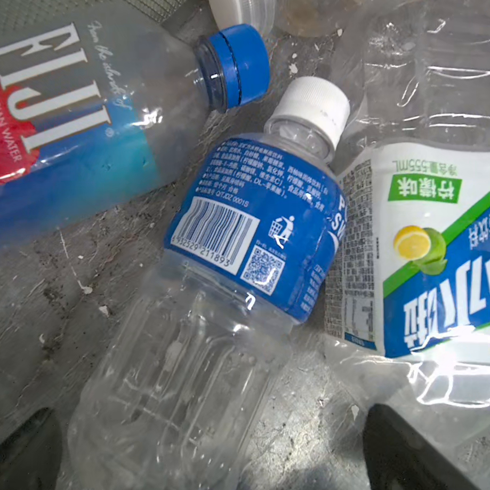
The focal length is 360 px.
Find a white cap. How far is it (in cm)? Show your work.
Pixel: (316, 103)
Endpoints: (282, 95), (346, 121)
Apparent size = √((346 - 282)² + (121 - 95)²) = 69 px
True size ≈ 2.8 cm
Depth = focal length × true size / apparent size = 360 × 2.8 / 69 = 14.6 cm
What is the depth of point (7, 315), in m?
0.167
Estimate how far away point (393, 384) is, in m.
0.123
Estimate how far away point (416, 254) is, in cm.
12.4
